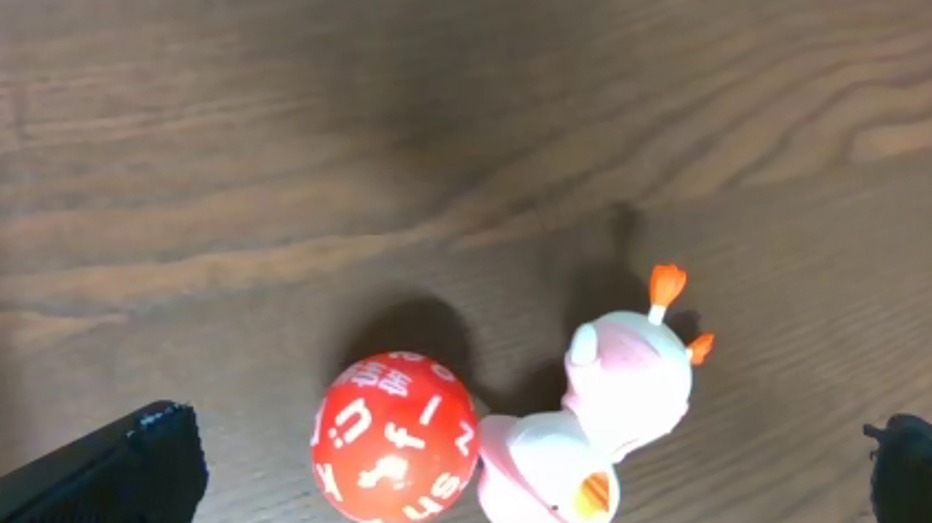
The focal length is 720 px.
If the arm on the image's right takes whichever of the two is further right, which does it take, the pink toy @ [550, 451] or the red ball @ [394, 442]?
The pink toy

If something is placed just right of the red ball @ [394, 442] in the picture, is it on the side of the red ball @ [394, 442] that faces the pink toy @ [550, 451]?
Yes

